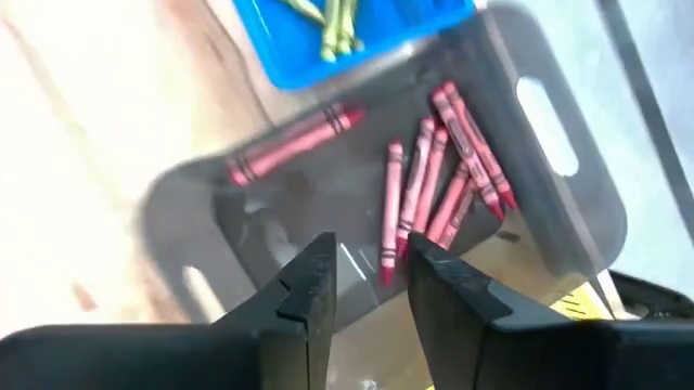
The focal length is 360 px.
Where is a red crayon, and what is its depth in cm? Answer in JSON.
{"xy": [475, 137], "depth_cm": 22.7}
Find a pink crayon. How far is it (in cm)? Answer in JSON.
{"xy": [394, 171], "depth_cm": 22.7}
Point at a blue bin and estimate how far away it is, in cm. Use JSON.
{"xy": [394, 21], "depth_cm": 22.9}
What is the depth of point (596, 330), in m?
0.04
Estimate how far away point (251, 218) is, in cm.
22.0
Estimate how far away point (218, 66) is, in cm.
21.7
